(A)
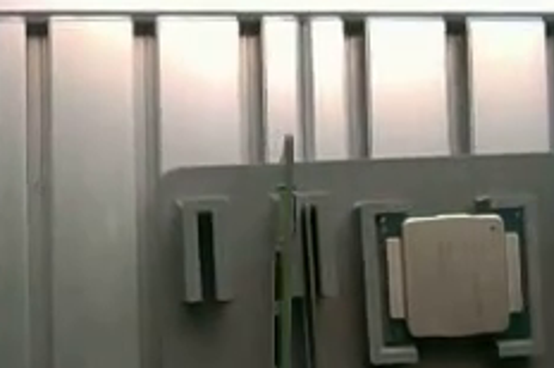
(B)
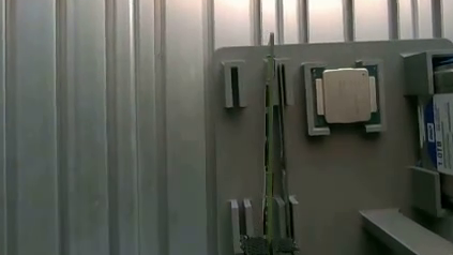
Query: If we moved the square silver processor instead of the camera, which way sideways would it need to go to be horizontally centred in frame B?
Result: left
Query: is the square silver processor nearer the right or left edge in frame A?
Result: right
